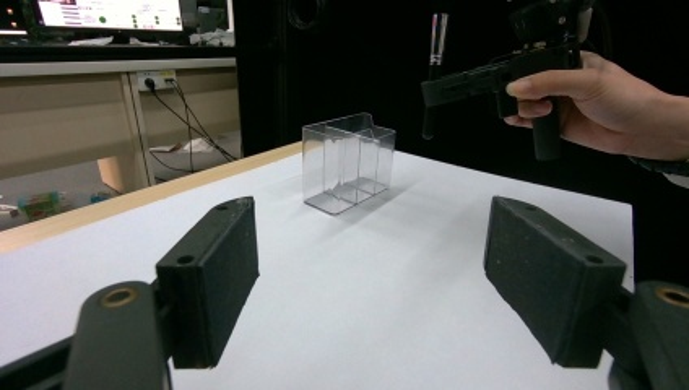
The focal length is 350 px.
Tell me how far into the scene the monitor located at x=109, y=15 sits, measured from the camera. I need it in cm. 169.4
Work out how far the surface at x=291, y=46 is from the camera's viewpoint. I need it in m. 1.488
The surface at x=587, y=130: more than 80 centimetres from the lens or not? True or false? false
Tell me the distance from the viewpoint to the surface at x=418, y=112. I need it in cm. 121.5
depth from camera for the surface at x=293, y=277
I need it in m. 0.328
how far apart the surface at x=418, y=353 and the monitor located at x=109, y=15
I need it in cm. 211.1
